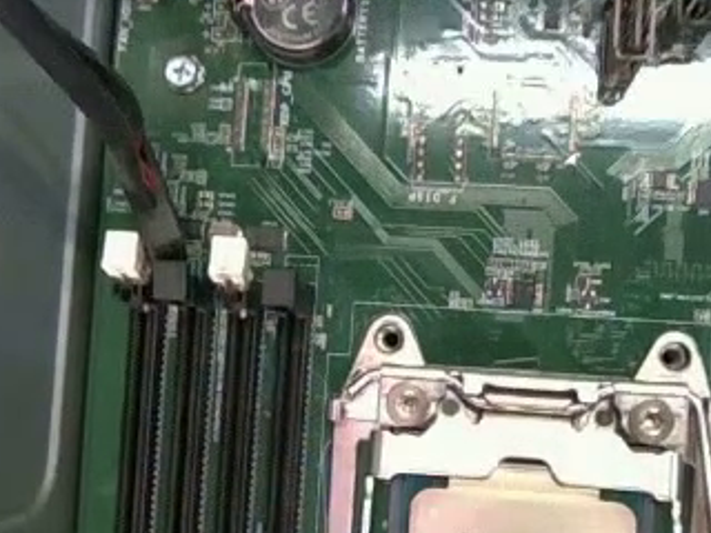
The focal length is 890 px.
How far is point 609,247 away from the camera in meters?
0.172

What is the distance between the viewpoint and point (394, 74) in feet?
0.598

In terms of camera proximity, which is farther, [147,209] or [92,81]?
[147,209]

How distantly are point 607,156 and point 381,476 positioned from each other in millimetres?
77

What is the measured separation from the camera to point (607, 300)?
0.562ft

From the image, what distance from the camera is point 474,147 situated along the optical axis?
0.178 metres

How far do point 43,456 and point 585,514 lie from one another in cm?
10.5

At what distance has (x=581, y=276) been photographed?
0.173 meters

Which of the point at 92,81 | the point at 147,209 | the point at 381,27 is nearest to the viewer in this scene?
the point at 92,81

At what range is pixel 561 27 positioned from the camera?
17.9cm

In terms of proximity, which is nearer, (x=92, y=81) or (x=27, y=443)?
(x=92, y=81)

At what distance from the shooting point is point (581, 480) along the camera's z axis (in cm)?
16.1

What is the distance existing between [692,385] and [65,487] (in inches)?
4.97

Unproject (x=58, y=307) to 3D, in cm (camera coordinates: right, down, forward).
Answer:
(-5.9, 0.8, 17.8)

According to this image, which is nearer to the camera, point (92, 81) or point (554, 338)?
point (92, 81)

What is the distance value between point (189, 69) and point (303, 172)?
32mm

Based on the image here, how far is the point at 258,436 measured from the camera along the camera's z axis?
17.5cm

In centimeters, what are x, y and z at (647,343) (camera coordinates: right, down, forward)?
(5.7, 1.5, 16.9)

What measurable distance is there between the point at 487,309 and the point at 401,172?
0.033m

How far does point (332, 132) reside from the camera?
0.599 ft

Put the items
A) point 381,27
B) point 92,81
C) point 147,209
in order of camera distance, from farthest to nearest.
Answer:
point 381,27
point 147,209
point 92,81

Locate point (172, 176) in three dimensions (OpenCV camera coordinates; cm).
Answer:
(-3.8, -1.8, 18.6)

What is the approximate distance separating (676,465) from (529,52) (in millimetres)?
86
